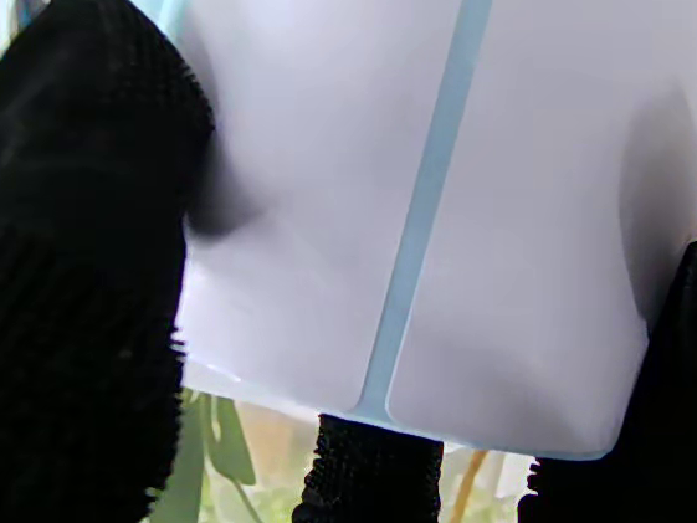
Q: What's the range from the camera to point (262, 201), in centimeters? Round it.
A: About 9 cm.
Q: Distance of point (574, 259) relative to point (262, 201), in centimeters? Round it.
A: Somewhere around 4 cm.
Q: How far away does point (692, 59) sit from the point where this was shot, in centimeters? Round it.
A: Around 9 cm.
Q: Please report the distance between the lens and point (267, 40). Measure in centimeters. Round it.
A: Around 9 cm.
Q: Estimate depth: point (344, 137). Measure in centimeters. Round it.
A: The depth is 9 cm.
Q: Now find how far point (460, 200) is from point (692, 59). Measure in centimeters. Round it.
A: Around 4 cm.
Q: Point (670, 56) is how far from the camera, in centimeters? Round it.
A: I'd estimate 8 cm.
Q: How far is point (460, 200) from me, looking through this camera, in centimeters? Round it.
A: Its depth is about 9 cm.
